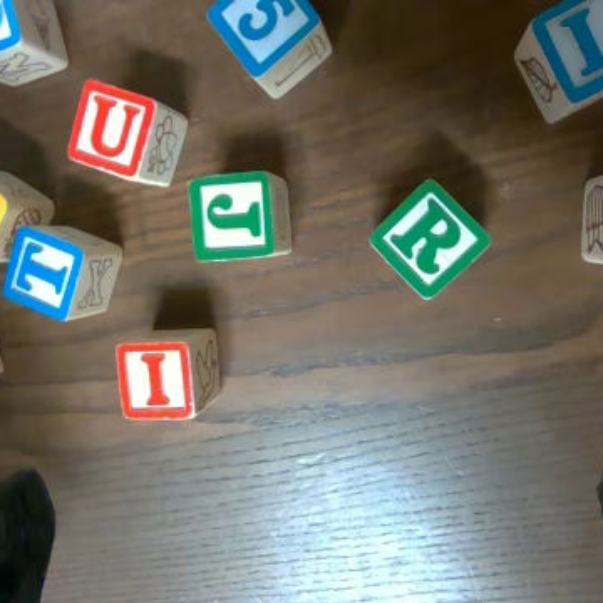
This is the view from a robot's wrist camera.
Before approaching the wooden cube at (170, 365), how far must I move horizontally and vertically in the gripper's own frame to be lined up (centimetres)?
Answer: Move 5.2cm to the left and 3.6cm down.
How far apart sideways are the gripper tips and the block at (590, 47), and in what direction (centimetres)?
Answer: It comes to 8.7cm to the right.
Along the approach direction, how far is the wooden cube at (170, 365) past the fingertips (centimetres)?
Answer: The wooden cube at (170, 365) is 10.3cm ahead.
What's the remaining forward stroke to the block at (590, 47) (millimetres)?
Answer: Estimated 113mm.
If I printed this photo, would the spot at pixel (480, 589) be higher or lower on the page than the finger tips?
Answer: In the photo, the spot at pixel (480, 589) appears lower than the finger tips.
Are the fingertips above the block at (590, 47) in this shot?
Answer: No.
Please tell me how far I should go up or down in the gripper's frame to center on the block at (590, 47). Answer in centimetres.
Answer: Shift 7.3cm up.
